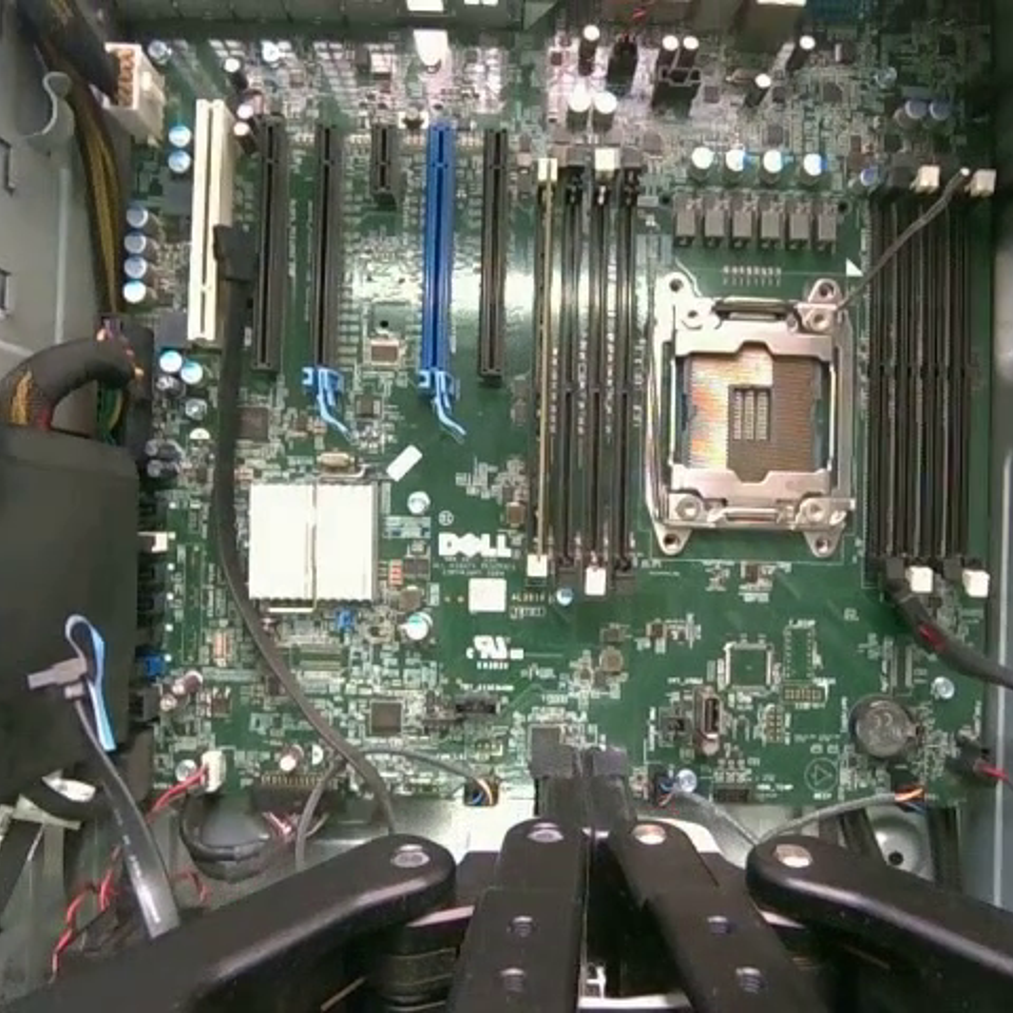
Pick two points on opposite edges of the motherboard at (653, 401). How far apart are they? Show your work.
Actual size ≈ 30.8 cm
Opposite edges: (157, 396), (989, 406)
Size in pixels = √((989 - 157)² + (406 - 396)²) = 832 px
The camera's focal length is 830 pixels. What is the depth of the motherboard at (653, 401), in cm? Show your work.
Depth = focal length × actual size / size in pixels = 830 × 30.8 / 832 = 30.7 cm
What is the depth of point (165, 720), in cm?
30.2
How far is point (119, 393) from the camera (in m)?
0.265
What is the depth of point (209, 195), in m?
0.294
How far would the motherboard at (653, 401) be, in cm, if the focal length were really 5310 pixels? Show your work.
Depth = focal length × actual size / size in pixels = 5310 × 30.8 / 832 = 196.6 cm
